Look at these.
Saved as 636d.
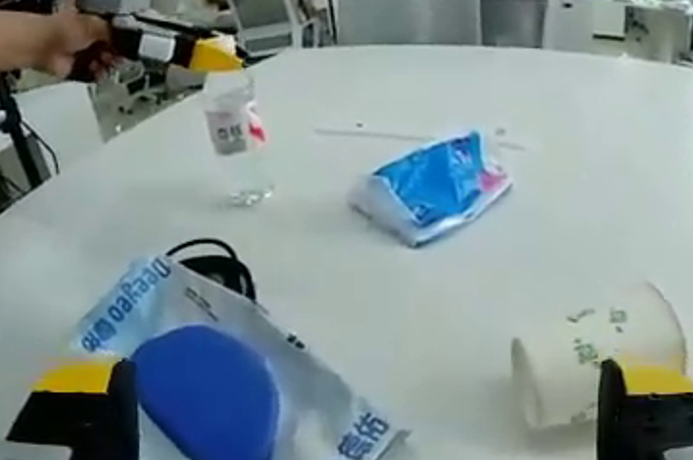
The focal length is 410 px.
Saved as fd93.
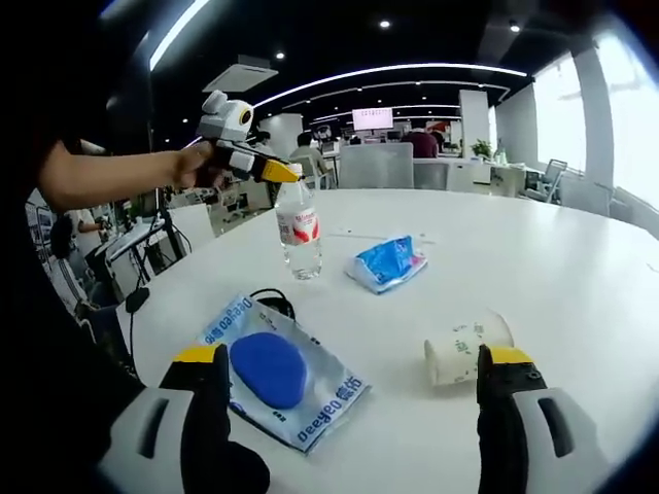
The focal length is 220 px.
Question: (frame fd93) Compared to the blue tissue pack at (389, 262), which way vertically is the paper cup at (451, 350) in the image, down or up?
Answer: Down.

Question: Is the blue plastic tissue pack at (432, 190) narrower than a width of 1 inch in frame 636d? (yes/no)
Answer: No.

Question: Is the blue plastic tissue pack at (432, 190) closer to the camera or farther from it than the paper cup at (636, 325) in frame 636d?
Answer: Farther.

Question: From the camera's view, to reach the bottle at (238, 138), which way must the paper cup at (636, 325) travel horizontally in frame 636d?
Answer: Left.

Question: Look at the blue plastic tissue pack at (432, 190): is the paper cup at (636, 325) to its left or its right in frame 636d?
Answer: Right.

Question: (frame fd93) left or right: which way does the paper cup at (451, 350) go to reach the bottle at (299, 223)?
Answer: Left.

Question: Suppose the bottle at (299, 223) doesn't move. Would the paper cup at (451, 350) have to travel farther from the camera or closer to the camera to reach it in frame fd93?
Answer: Farther.

